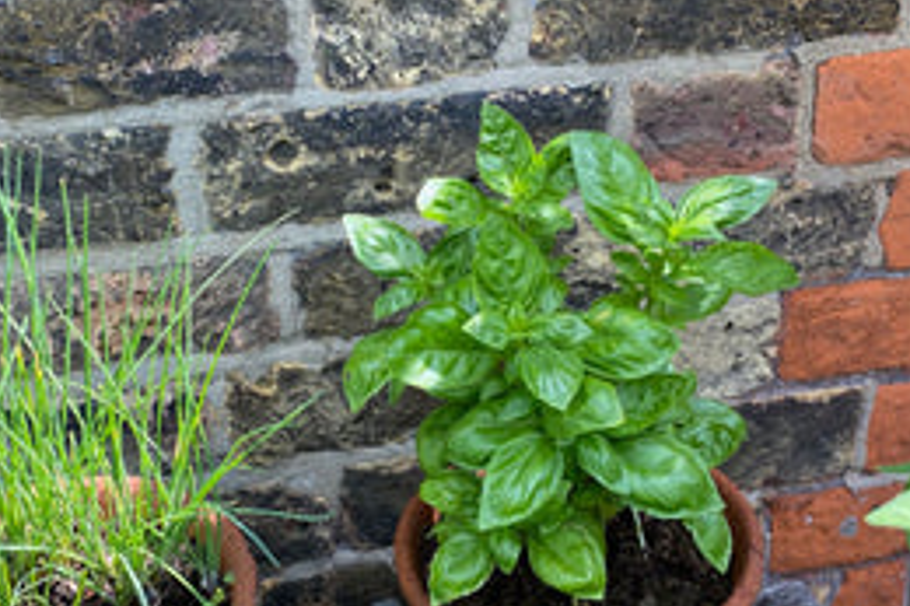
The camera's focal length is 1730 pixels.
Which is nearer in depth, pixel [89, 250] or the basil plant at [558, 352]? the basil plant at [558, 352]
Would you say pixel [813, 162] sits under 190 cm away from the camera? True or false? true
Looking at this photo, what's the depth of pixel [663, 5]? 84.0 cm
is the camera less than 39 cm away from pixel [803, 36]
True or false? false
